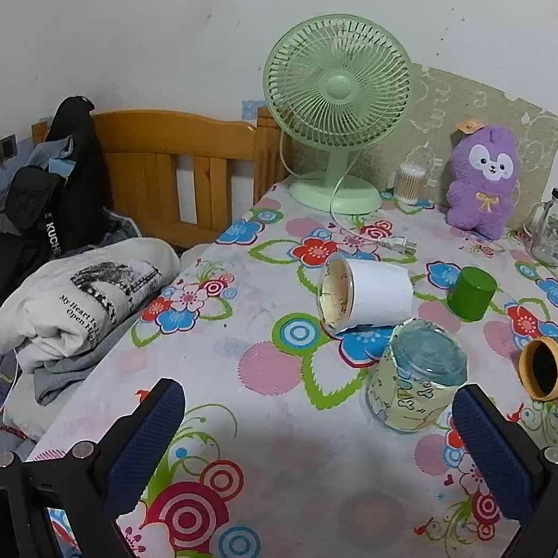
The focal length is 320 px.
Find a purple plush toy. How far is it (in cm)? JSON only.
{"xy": [484, 160], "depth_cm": 50.2}
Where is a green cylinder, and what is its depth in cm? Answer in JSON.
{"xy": [469, 298], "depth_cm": 34.4}
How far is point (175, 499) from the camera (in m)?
0.169
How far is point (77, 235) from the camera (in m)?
0.664
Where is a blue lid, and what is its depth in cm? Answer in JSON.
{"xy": [425, 352], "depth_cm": 21.9}
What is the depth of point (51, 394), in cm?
33.9
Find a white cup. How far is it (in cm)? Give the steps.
Location: (358, 290)
Opposite edges: (364, 324), (367, 259)
Size in the image = sqrt((367 - 364)**2 + (324 - 259)**2) = 65 px
True size ~ 6.0 cm
Distance = focal length * true size / size in the image = 320 * 6.0 / 65 = 29.5 cm
